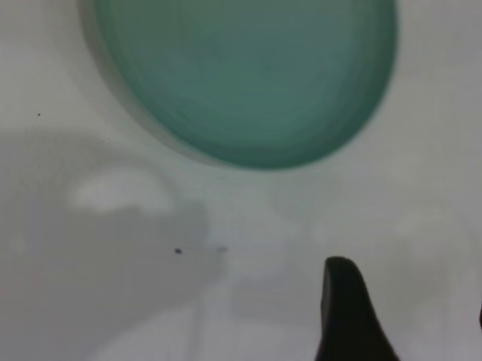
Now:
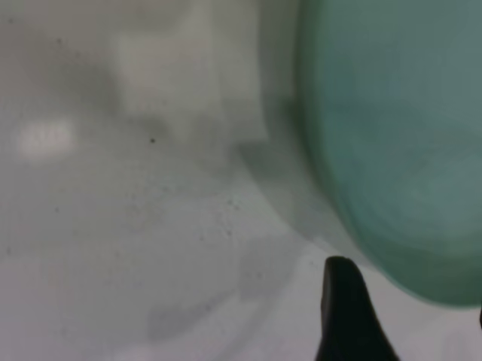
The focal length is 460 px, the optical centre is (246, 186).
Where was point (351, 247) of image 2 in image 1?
[208, 159]
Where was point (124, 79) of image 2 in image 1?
[15, 88]
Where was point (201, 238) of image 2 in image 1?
[95, 171]
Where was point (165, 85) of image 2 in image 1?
[40, 86]
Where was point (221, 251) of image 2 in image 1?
[112, 177]
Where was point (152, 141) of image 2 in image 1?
[43, 119]
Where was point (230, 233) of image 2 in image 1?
[114, 164]
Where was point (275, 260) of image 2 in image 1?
[153, 177]
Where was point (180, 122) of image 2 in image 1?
[57, 104]
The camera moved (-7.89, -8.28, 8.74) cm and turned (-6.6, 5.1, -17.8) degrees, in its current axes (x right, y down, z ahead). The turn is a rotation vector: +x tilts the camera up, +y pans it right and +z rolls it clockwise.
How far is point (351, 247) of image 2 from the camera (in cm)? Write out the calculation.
In image 1: (208, 159)
Lens distortion: small
Corrected for the turn = (208, 159) rotated by (6.6, -5.1, 17.8) degrees = (185, 88)
Shift in x = 185 − 351 = -166 px
Pixels from centre = 185 − 246 = -61 px
Depth = (focal length × move right − pixels from centre × move ahead) ÷ shift = (460 × (-7.89) − (-61) × 8.74) ÷ (-166) = (-3629.4 − (-533.14)) ÷ (-166) = -3096.26 ÷ (-166) = 18.7 cm
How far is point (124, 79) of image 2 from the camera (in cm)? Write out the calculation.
In image 1: (15, 88)
Lens distortion: small
Corrected for the turn = (15, 88) rotated by (6.6, -5.1, 17.8) degrees = (5, -54)
Shift in y = -54 − 79 = -133 px
Pixels from centre = -54 − 186 = -240 px
Depth = (focal length × move down − pixels from centre × move ahead) ÷ shift = (460 × (-8.28) − (-240) × 8.74) ÷ (-133) = (-3808.8 − (-2097.6)) ÷ (-133) = -1711.2 ÷ (-133) = 12.9 cm
